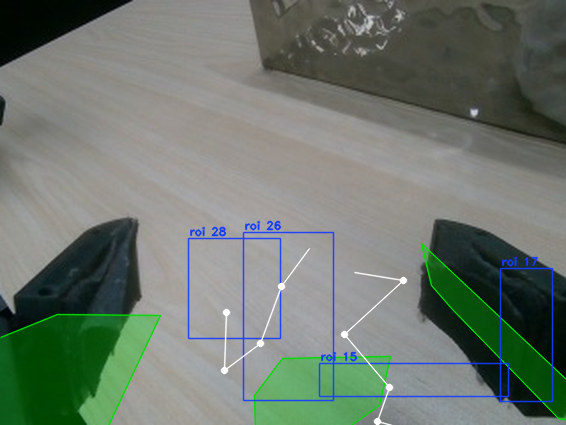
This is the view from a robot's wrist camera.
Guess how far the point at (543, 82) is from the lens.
20.3 cm.

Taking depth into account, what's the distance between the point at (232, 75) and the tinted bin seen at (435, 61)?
17.3 cm.

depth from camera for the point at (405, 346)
16.0 cm.

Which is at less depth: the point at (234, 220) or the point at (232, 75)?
The point at (234, 220).

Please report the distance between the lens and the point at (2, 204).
25.8 cm.

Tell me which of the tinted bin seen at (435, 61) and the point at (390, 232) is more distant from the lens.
The tinted bin seen at (435, 61).

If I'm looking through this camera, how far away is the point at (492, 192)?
20.7 cm.

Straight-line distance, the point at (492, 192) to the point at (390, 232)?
5.8 cm.

